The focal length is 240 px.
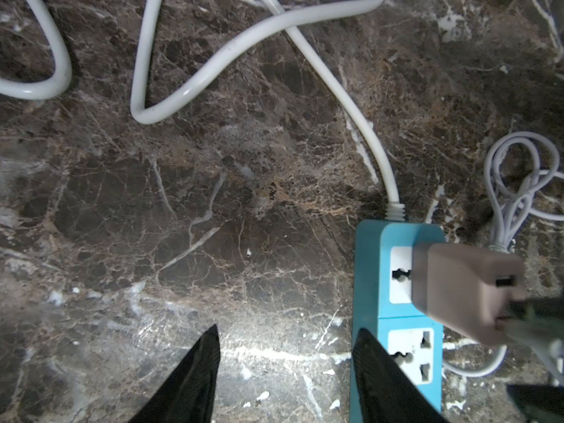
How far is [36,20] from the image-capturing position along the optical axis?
137mm

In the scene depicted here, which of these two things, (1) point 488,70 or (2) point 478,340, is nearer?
(2) point 478,340

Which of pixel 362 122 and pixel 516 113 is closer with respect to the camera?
pixel 362 122

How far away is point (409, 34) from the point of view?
18.6 cm

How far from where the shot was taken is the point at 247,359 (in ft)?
0.537

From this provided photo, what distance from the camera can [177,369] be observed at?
74mm

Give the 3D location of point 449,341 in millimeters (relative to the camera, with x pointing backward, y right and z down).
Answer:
(-195, 137, 99)

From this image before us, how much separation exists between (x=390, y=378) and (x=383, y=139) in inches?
6.18

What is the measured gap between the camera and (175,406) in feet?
0.203

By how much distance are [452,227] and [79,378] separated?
27.9 cm

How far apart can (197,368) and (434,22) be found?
0.269 m

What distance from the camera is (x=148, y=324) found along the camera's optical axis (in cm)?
15.1

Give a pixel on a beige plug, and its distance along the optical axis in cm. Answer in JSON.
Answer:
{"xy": [462, 289], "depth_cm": 11.9}

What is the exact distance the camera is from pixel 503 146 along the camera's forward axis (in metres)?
0.198

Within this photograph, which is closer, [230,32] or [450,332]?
[230,32]

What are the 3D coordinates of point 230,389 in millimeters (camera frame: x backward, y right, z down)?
(-161, -34, 111)

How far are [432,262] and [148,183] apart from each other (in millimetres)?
177

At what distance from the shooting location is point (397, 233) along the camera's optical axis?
15.1 cm
